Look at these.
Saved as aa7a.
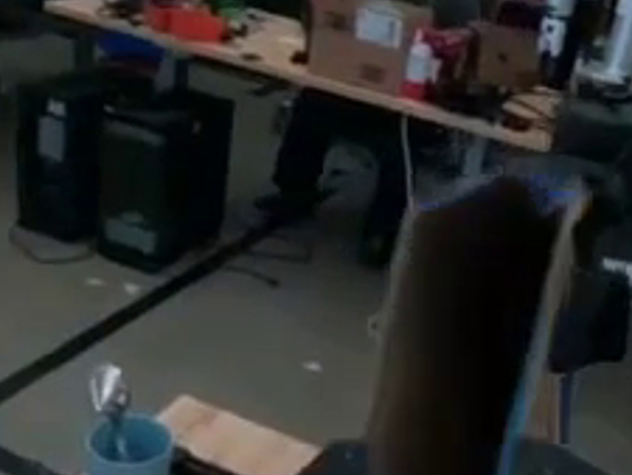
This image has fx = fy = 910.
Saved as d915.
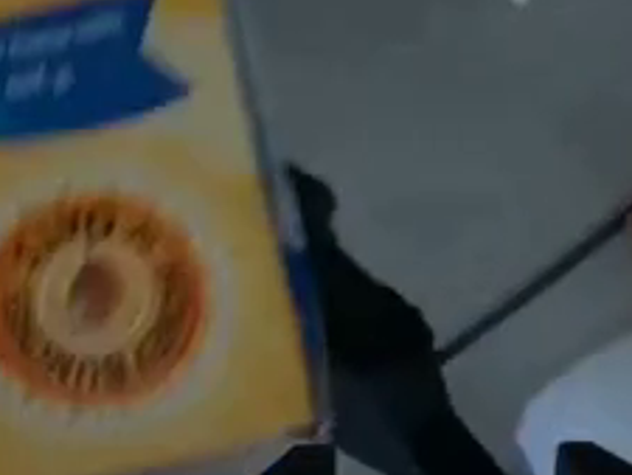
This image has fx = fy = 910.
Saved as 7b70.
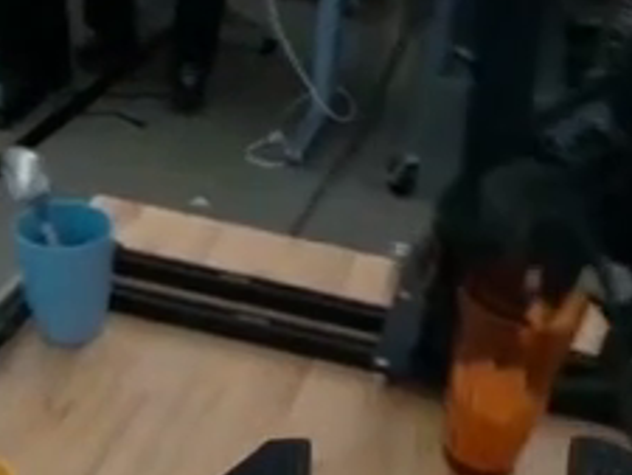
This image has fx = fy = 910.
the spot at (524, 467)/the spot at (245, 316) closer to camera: The spot at (524, 467)
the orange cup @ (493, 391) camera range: 0.6 m
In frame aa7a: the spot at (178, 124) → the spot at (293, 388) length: 1.0 m
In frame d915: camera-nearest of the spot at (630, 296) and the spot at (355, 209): The spot at (355, 209)
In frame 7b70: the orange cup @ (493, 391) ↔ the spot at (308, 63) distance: 3.0 m
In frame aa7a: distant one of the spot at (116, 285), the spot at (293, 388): The spot at (116, 285)
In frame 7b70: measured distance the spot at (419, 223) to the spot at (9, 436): 2.1 m
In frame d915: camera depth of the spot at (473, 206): 1.9 m
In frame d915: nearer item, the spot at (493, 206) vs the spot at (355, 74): The spot at (355, 74)
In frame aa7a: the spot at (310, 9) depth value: 2.9 m
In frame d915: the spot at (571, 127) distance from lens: 1.8 m
